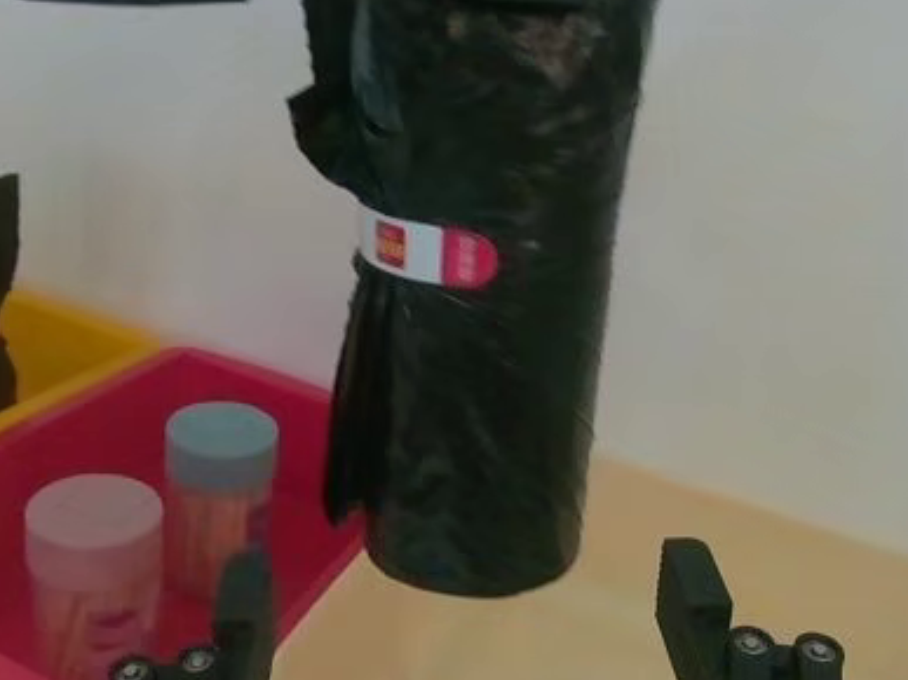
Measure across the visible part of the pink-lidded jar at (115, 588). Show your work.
True span ≈ 4.6 cm
Endpoints: (34, 588), (160, 588)
Span in the image = 160 - 34 = 126 px
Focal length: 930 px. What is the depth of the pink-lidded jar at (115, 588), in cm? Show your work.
Distance = focal length · true span / span in the image = 930 · 4.6 / 126 = 34.0 cm
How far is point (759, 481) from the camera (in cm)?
44.1
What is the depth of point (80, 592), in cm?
33.5
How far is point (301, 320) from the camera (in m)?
0.511
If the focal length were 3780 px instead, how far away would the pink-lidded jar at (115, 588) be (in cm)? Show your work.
Distance = focal length · true span / span in the image = 3780 · 4.6 / 126 = 138.0 cm
